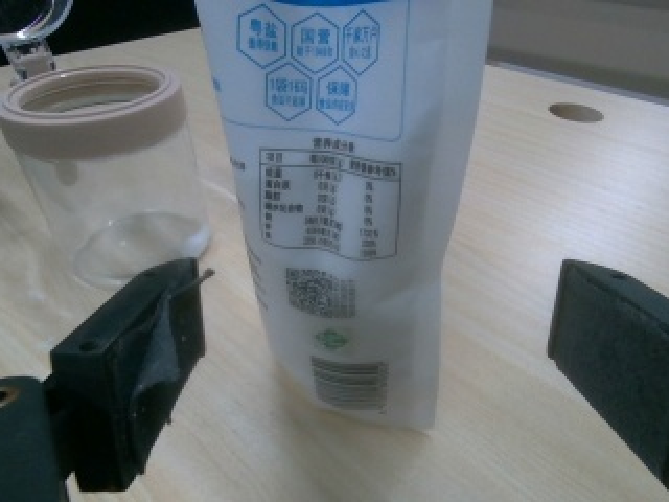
Q1. How far apart, point to point, are the pouch seen at (352, 199) and the point at (101, 76)? Use cm. Number only.
A1. 17.8

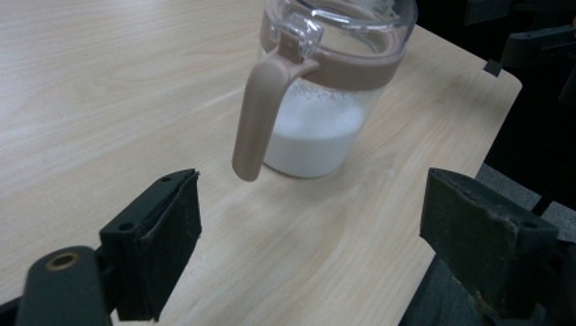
Q2. How far apart, point to point, are the tan handle seen at (262, 116) and the point at (23, 150)? Use cm. Number only.
A2. 15.0

